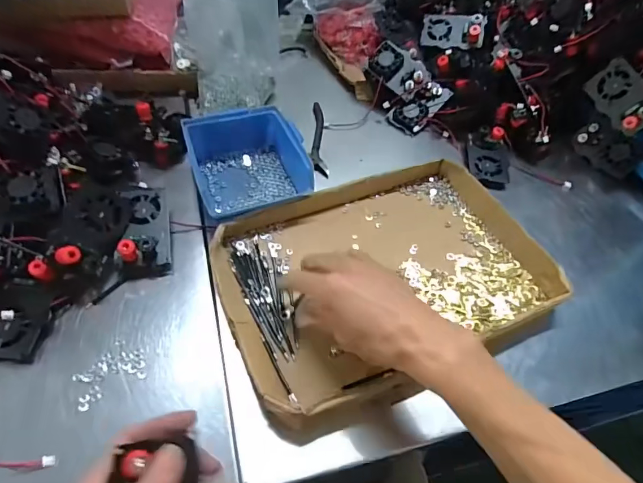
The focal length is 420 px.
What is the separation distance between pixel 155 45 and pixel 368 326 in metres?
0.503

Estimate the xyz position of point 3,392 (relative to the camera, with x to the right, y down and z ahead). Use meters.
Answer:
(-0.269, 0.127, 0.359)

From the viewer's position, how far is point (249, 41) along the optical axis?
1.883 feet

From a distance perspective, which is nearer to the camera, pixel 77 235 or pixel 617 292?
pixel 77 235

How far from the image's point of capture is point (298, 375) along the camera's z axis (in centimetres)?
38.7

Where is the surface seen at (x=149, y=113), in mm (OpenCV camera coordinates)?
(-212, -157, 524)

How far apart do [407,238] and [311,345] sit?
0.176 m

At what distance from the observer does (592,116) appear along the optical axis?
0.621 metres

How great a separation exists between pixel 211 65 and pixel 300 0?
0.222 metres

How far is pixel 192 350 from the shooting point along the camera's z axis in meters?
0.397

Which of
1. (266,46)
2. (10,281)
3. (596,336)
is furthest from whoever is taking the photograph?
(266,46)

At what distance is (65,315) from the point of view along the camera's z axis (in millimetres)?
395

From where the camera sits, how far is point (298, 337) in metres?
0.411

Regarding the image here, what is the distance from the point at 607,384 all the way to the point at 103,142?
604mm

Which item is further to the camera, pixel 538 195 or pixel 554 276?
pixel 538 195

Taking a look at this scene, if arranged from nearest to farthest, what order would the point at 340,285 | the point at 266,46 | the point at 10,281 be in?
the point at 340,285, the point at 10,281, the point at 266,46

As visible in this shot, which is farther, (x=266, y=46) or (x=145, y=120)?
(x=266, y=46)

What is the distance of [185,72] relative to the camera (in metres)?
0.596

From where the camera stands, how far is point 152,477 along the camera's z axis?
0.857 ft

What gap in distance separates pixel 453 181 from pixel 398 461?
0.345 m

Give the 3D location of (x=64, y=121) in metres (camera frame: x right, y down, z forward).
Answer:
(-0.316, -0.147, 0.521)

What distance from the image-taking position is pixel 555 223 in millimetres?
538

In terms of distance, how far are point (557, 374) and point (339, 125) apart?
16.37 inches
